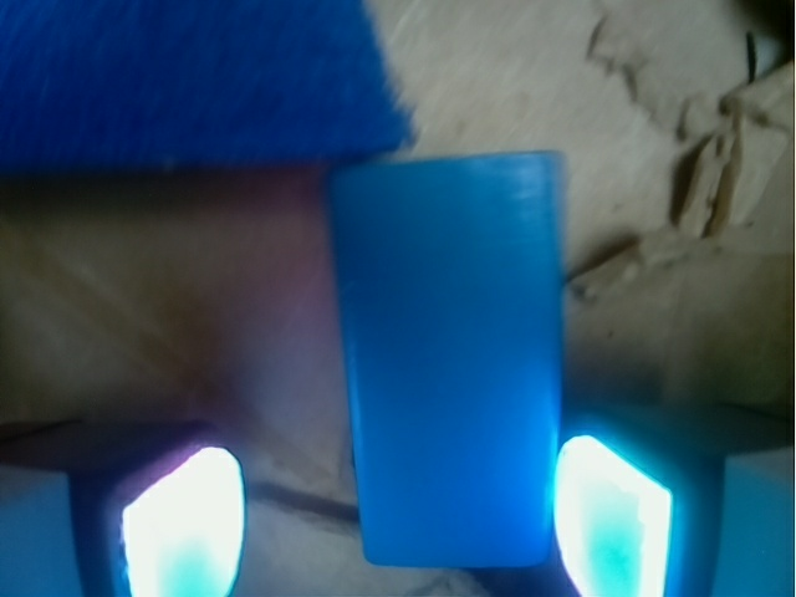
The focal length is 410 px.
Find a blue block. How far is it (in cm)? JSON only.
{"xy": [449, 243], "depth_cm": 5.4}
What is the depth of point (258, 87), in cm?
4.2
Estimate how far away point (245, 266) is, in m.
0.067
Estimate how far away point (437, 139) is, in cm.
6.1
